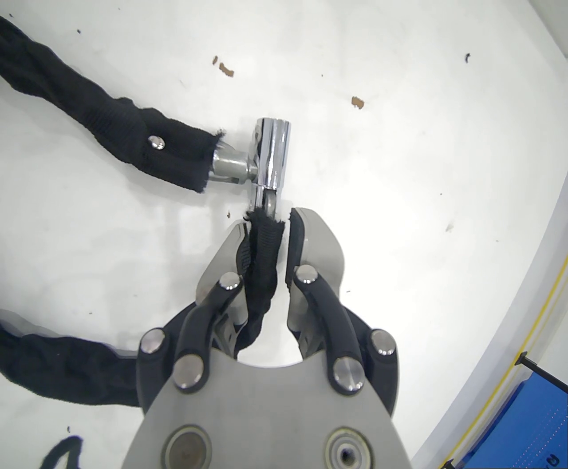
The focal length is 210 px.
The z-distance from the camera to the chrome lock cylinder seen at [273, 153] is 109 millimeters.
Comparing how far the point at [197, 56] and the point at [360, 98] are from the camera, the nearer is the point at [197, 56].
Of the two, the point at [136, 51] and the point at [372, 47], the one nearest the camera is the point at [136, 51].
The camera is separated from the point at [274, 305] by 152 millimeters.
